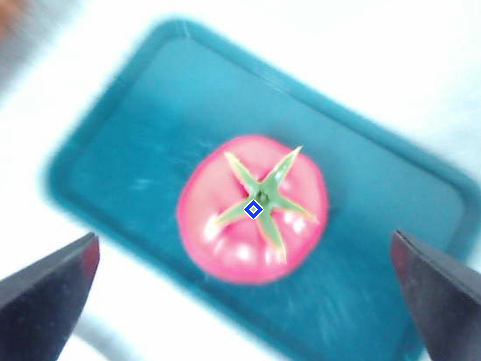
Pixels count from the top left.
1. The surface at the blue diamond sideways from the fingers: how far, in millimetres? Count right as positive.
3
